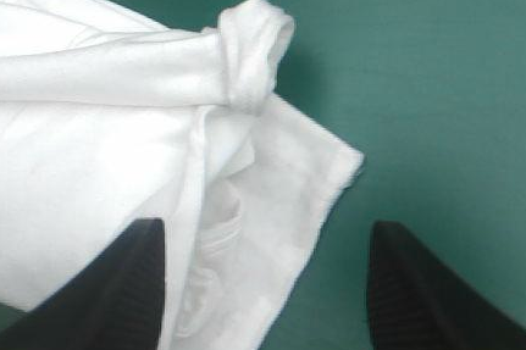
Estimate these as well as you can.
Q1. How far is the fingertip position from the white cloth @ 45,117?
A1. About 18 cm.

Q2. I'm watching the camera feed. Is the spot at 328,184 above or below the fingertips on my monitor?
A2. Above.

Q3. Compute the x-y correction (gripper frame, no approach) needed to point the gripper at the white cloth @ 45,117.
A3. Left: 10 cm / down: 3 cm.

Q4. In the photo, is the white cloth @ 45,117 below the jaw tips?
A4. No.

